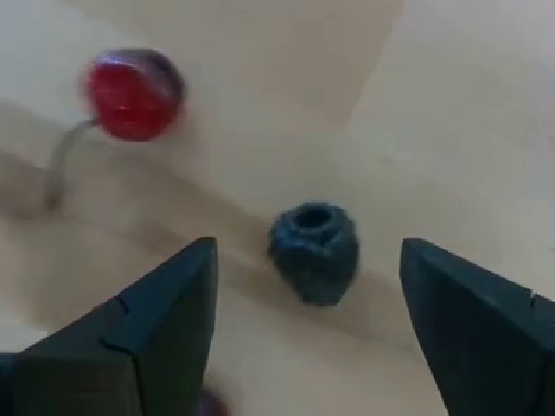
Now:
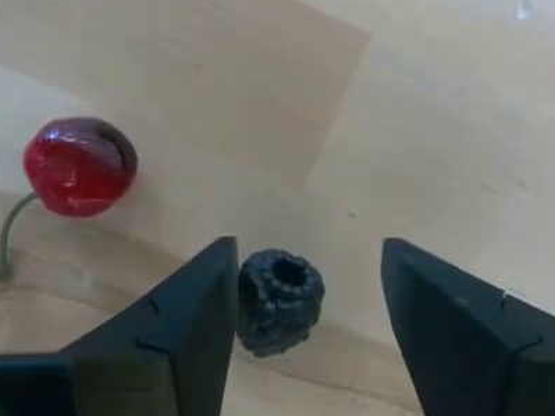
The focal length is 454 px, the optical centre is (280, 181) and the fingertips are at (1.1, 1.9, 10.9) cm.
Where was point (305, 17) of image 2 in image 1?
out of view
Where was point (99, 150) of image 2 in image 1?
[154, 76]
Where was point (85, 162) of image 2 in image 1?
[140, 85]
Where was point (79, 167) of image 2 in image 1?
[133, 93]
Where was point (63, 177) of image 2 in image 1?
[118, 100]
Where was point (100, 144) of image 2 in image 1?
[155, 70]
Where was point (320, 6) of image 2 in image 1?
out of view
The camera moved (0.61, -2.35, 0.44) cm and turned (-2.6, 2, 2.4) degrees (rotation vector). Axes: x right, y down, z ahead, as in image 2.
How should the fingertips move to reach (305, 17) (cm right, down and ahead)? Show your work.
Match in image 1: out of view, so can't triangulate
Estimated depth ≈ 12.6 cm
Right of the camera = (x - centre x) × depth / focal length = (305 - 280) × 12.6 / 454 = 0.7 cm
Down from the camera = (y - centre y) × depth / focal length = (17 - 181) × 12.6 / 454 = -4.6 cm
Offset = (right, down, depth) - fingertips = (0.7, -4.6, 12.6) - (1.1, 1.9, 10.9) = (-0.4, -6.5, 1.7) cm
Would closing now pinch that exact spot? no
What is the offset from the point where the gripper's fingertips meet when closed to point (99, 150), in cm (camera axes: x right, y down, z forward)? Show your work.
Match in image 1: (154, 76)
Lens distortion: small
Corrected for the turn = (154, 76) rotated by (2.6, -2, -2.4) degrees = (130, 59)
Shift in y = 59 - 150 = -91 px
Pixels from centre = 59 - 181 = -122 px
Depth = (focal length × move down - pixels from centre × move ahead) / shift = (454 × (-2.35) - (-122) × 0.44) / (-91) = (-1066.9 - (-53.68)) / (-91) = -1013.22 / (-91) = 11.1 cm
Right of the camera = (x - centre x) × depth / focal length = (99 - 280) × 11.1 / 454 = -4.4 cm
Down from the camera = (y - centre y) × depth / focal length = (150 - 181) × 11.1 / 454 = -0.8 cm
Offset = (right, down, depth) - fingertips = (-4.4, -0.8, 11.1) - (1.1, 1.9, 10.9) = (-5.5, -2.7, 0.2) cm
Would closing now pinch that exact spot? no
